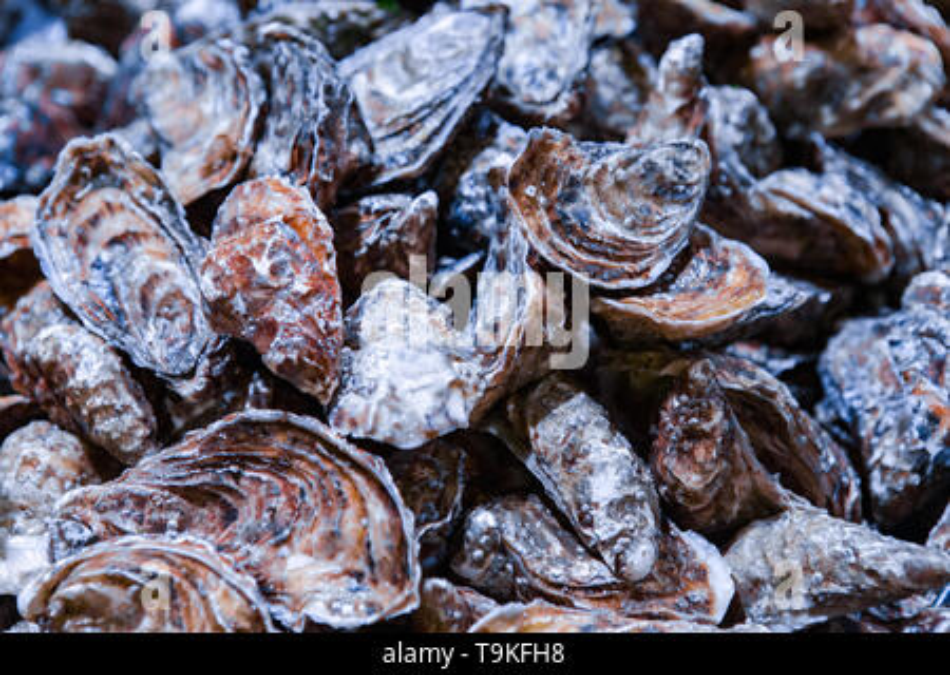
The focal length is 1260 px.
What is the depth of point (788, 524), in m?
0.371
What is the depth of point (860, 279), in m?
0.452
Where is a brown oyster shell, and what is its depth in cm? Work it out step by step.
Pixel: (269, 517)
Endpoints: (74, 492), (416, 555)
Size in the image = sqrt((416 - 74)^2 + (555 - 492)^2) = 348 px
Actual size: about 9.5 cm
Depth = focal length * actual size / size in the image = 1260 * 9.5 / 348 = 34.4 cm
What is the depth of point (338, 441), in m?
0.341
